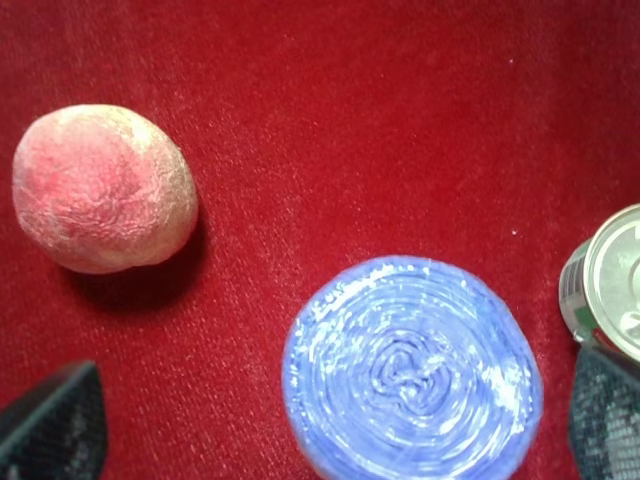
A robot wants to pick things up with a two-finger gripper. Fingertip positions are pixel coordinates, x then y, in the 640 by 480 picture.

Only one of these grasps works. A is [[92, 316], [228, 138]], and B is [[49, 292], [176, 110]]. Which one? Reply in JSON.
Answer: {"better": "B", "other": "slips"}

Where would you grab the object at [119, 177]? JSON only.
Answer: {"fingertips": [[20, 270], [189, 124]]}

